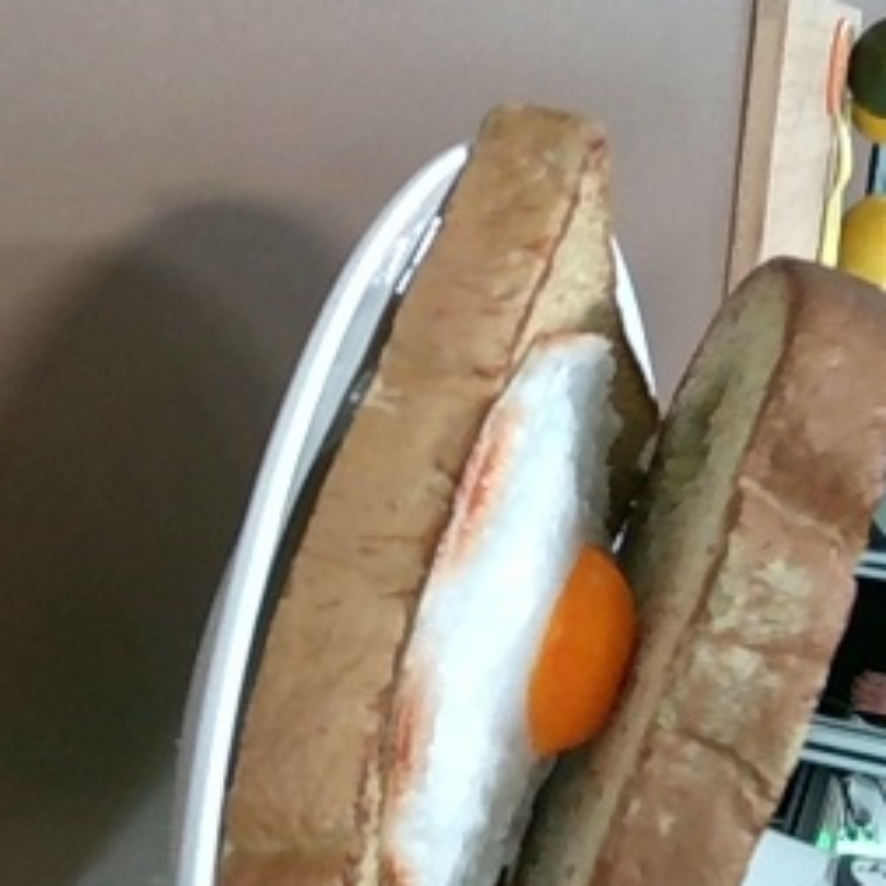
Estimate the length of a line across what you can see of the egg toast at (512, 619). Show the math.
True size ≈ 7.0 cm
Edges: (300, 541), (802, 727)
Size in the image = √((802 - 300)² + (727 - 541)²) = 535 px
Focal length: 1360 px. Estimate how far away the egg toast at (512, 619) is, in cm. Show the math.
Distance from the camera = focal length · true size / size in the image = 1360 · 7.0 / 535 = 17.8 cm
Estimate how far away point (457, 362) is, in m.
0.179
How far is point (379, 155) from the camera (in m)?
0.303
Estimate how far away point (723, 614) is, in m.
0.177
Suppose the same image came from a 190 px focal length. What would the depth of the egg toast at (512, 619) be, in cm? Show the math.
Distance from the camera = focal length · true size / size in the image = 190 · 7.0 / 535 = 2.5 cm
